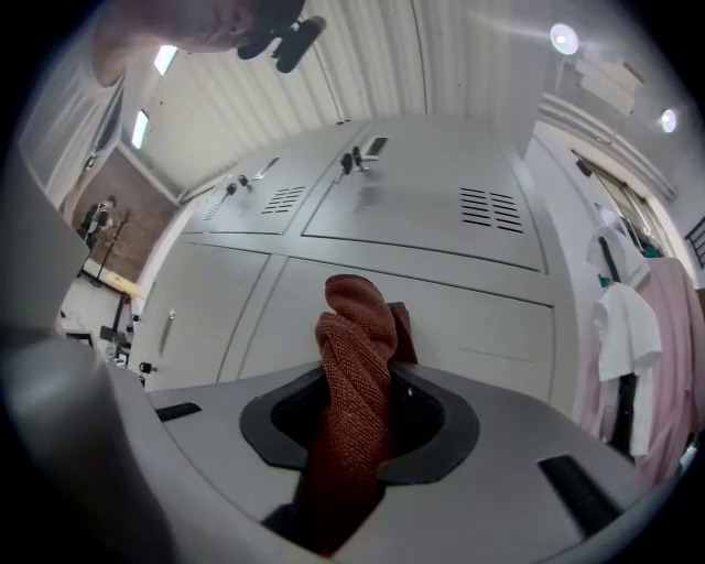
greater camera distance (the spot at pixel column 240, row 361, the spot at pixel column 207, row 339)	the spot at pixel column 207, row 339
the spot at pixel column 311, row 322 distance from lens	13.7 cm
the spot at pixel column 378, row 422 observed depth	6.6 cm
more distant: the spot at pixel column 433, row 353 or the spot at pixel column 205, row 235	the spot at pixel column 205, row 235
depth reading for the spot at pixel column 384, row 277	13.9 cm
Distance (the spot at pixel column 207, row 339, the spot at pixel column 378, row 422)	21.9 cm
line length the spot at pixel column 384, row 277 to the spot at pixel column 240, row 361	16.1 cm
